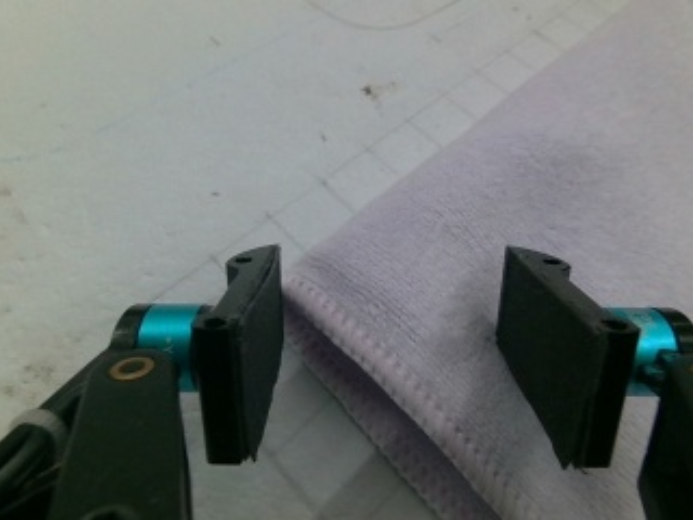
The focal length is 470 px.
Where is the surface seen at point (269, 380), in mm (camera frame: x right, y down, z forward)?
(-14, 21, 84)

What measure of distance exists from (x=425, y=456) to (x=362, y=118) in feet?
0.352

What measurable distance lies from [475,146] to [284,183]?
0.193ft

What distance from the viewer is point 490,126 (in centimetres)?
15.3

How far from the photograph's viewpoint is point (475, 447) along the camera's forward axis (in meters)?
0.086

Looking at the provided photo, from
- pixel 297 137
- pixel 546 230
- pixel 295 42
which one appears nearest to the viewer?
pixel 546 230

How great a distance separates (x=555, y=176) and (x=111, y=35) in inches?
6.01

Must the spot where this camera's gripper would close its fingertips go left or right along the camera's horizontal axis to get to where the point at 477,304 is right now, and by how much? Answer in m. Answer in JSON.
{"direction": "right", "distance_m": 0.020}

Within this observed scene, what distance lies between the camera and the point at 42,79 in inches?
5.80

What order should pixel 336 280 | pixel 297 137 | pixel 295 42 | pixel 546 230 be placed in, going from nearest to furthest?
1. pixel 336 280
2. pixel 546 230
3. pixel 297 137
4. pixel 295 42

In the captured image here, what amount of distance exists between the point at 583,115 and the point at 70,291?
6.57 inches

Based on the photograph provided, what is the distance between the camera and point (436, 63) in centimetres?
17.2

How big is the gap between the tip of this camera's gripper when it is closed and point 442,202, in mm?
29

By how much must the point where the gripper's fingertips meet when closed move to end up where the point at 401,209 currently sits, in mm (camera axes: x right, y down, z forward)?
(4, -21, 7)

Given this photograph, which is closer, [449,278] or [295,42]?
[449,278]

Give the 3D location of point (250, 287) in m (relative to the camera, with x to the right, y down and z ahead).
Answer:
(-0.016, 0.005, 0.078)

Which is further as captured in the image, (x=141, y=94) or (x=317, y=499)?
(x=141, y=94)

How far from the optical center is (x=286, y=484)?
0.101 meters

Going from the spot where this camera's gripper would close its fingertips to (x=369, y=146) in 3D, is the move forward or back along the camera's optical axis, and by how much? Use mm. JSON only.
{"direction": "forward", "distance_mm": 36}

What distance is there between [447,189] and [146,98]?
0.323 ft

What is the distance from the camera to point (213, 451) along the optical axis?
0.071 m

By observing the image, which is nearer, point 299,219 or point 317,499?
point 317,499

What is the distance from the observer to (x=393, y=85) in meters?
0.164

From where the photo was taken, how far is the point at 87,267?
0.391 ft

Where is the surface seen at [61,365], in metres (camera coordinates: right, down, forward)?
(-0.065, 0.024, 0.107)

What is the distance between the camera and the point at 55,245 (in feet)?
0.397
